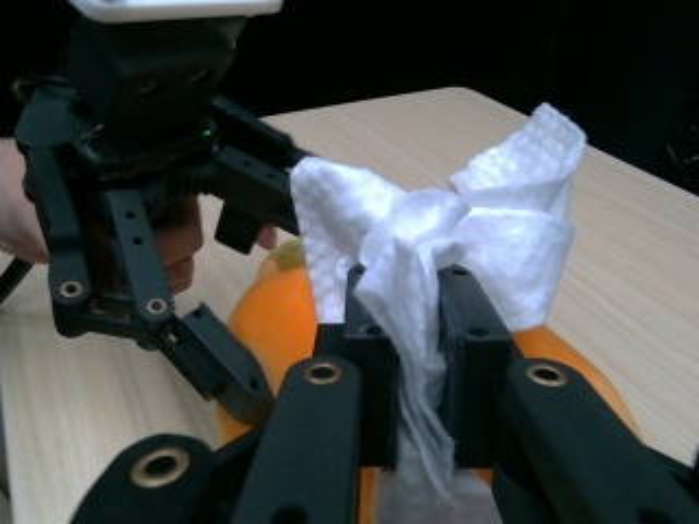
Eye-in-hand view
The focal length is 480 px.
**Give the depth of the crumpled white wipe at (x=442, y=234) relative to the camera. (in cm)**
9.2 cm

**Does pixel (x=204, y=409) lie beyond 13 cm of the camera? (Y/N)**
Y

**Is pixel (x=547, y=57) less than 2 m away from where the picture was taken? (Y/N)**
Y

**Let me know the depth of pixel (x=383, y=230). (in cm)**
9.3 cm

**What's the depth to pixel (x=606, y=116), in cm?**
157.8 cm

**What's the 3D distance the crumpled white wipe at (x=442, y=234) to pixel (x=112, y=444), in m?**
0.218 m

